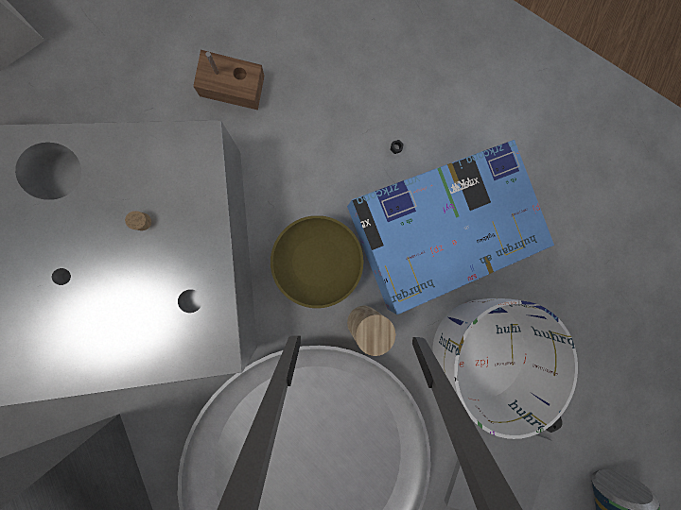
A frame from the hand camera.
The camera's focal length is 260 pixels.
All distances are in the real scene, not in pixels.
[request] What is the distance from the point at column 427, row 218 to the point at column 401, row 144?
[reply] 9.7 cm
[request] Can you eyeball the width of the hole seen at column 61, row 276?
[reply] 1.3 cm
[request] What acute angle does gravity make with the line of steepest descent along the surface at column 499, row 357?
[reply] 90°
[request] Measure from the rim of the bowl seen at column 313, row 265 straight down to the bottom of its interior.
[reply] 2.1 cm
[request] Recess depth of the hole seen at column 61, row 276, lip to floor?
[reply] 0.9 cm
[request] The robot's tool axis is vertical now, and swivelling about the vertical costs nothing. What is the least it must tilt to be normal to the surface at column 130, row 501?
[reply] 90°
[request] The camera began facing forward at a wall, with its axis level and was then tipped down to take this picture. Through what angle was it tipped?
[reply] 83°
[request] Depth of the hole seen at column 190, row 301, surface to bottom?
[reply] 1.1 cm
